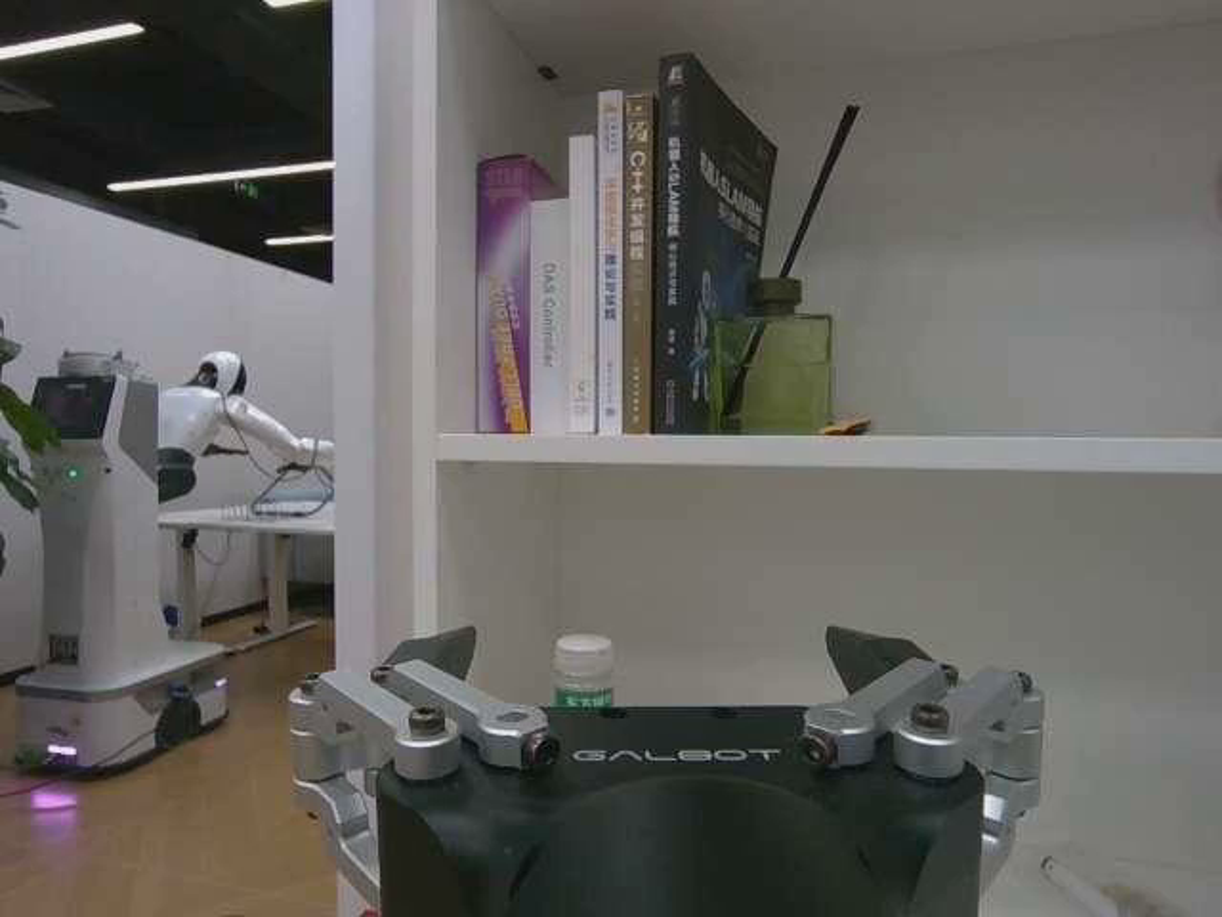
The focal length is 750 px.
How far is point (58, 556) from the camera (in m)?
2.359
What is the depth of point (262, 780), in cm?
232.7
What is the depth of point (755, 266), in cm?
64.8
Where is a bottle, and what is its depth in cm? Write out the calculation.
Location: (583, 663)
Opposite edges: (554, 670), (611, 670)
Size in pixels = 611 - 554 = 57 px
Physical size ≈ 3.9 cm
Depth = focal length * physical size / size in pixels = 750 * 3.9 / 57 = 51.3 cm
